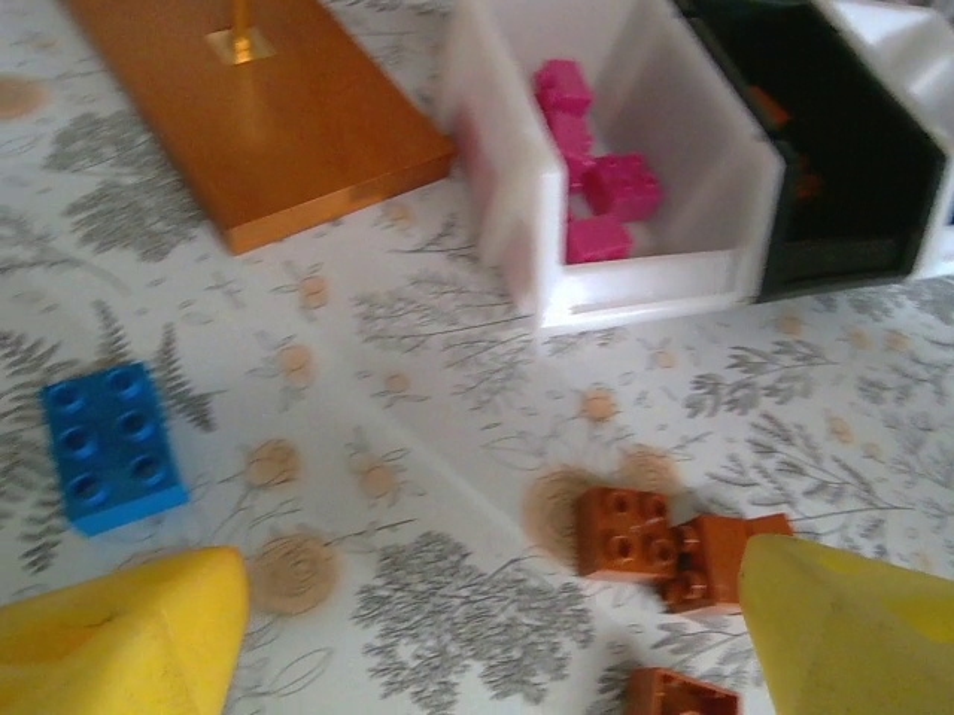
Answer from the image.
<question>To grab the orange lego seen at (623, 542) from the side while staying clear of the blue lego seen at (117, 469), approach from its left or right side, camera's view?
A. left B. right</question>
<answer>B</answer>
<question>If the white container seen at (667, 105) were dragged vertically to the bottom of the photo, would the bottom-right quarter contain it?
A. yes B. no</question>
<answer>A</answer>
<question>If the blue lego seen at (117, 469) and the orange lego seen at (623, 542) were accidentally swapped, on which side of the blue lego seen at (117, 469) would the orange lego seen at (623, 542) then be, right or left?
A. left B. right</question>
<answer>A</answer>
